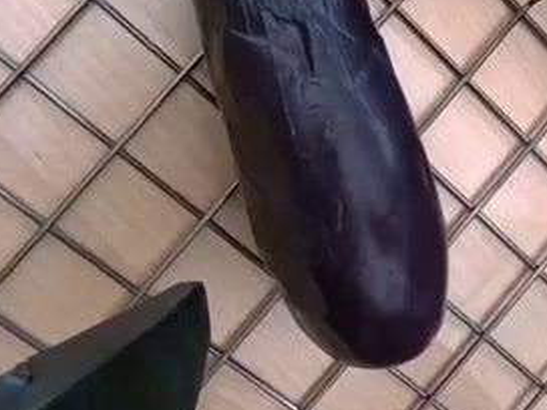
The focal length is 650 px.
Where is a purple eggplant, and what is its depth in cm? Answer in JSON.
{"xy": [320, 127], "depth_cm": 14.0}
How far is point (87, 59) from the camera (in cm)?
16.1
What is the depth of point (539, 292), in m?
0.201
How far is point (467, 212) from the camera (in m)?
0.192
